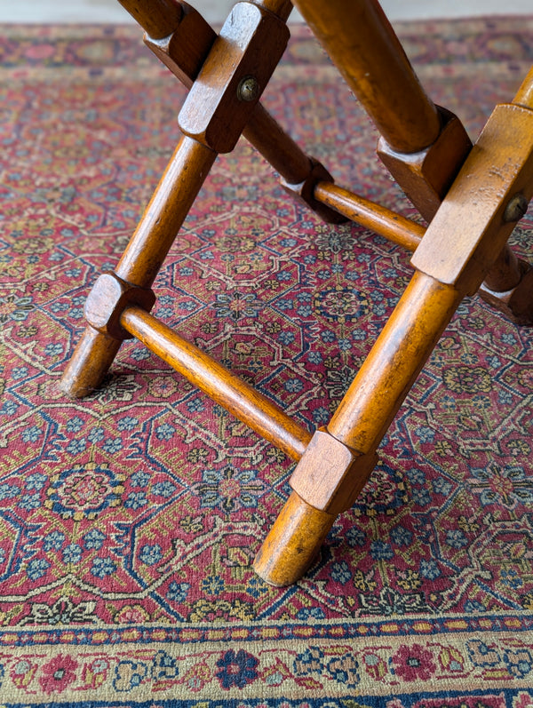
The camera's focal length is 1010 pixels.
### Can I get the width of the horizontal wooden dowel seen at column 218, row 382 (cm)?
2.5 centimetres

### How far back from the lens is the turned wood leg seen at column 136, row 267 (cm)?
87.5 centimetres

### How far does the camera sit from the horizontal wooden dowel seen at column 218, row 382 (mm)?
798 millimetres

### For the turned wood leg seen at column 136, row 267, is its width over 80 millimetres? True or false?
false

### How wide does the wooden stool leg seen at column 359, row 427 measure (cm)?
3.7 centimetres

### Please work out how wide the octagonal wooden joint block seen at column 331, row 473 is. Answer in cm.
5.4 centimetres

